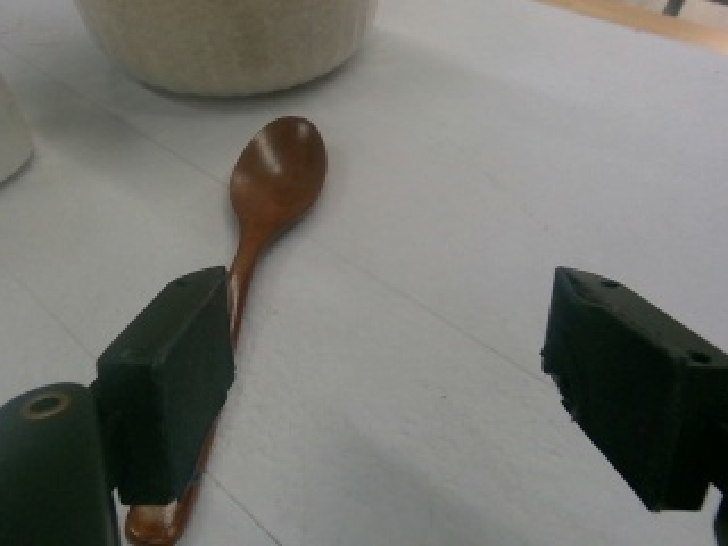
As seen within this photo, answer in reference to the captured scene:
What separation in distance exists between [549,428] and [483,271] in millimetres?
66

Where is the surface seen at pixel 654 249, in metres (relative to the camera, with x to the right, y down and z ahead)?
(0.123, -0.010, 0.214)

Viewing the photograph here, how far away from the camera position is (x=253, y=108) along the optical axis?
0.272m

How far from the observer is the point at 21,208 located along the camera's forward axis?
0.705 feet

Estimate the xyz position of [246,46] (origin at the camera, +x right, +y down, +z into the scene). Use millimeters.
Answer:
(-57, -109, 236)

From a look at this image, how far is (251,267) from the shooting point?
0.191m

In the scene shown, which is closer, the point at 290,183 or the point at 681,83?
the point at 290,183

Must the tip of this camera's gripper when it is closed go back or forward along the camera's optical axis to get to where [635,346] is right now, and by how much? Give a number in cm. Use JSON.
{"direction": "back", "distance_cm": 3.8}

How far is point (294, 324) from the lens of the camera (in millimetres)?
182

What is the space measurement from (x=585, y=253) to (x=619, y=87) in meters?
0.147

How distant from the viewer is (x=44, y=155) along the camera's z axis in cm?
23.9

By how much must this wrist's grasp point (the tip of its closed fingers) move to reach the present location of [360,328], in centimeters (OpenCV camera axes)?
(-0.6, 1.4, 6.9)

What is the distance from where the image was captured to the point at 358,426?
0.519 ft

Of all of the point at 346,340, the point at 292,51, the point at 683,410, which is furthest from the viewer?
the point at 292,51

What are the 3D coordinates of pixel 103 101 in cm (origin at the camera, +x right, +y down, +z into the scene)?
(-14.7, -9.7, 27.3)

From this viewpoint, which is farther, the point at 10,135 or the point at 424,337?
the point at 10,135

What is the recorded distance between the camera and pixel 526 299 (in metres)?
0.194

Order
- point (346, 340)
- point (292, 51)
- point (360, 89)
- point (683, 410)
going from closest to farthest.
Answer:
point (683, 410), point (346, 340), point (292, 51), point (360, 89)

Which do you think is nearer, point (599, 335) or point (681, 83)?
point (599, 335)

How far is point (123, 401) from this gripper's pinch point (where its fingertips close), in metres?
0.060

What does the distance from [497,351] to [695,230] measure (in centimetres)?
11.7

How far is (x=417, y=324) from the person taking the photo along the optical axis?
0.605 feet

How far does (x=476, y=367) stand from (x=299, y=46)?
7.05 inches

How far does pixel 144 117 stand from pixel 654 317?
0.264 metres

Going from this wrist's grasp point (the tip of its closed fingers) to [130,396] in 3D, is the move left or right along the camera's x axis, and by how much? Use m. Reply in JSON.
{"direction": "left", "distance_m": 0.036}

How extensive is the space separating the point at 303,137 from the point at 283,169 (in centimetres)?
2.0

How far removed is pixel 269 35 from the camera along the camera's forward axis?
0.235 meters
